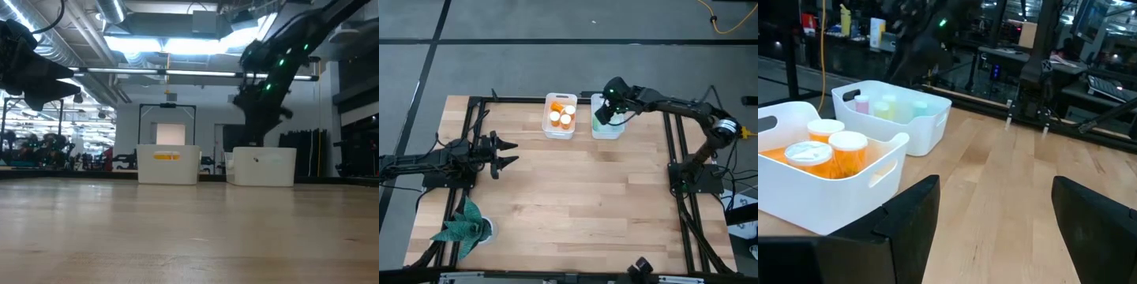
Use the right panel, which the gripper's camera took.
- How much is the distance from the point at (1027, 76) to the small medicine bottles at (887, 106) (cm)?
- roughly 36.3 centimetres
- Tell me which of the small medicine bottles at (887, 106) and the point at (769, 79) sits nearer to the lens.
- The small medicine bottles at (887, 106) is nearer.
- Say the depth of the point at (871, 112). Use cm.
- Estimated at 58.3 centimetres.
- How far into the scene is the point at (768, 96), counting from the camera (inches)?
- Depth: 104.3 inches.
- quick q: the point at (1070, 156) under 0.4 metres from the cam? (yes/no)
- No
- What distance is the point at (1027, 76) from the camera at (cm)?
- Estimated at 65.9 centimetres.
